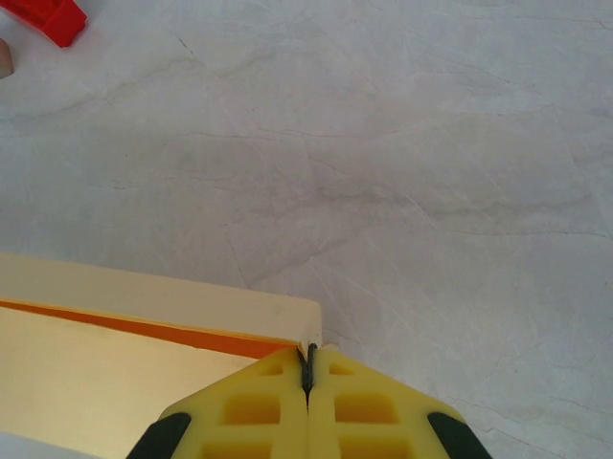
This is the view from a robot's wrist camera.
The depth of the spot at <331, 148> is 23.7cm.
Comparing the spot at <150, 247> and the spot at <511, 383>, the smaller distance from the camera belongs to the spot at <511, 383>.
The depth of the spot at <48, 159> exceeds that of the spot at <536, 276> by 6.0cm.
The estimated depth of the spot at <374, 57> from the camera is 24.8cm.
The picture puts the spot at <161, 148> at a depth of 25.4cm.
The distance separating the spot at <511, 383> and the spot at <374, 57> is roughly 21.1cm.
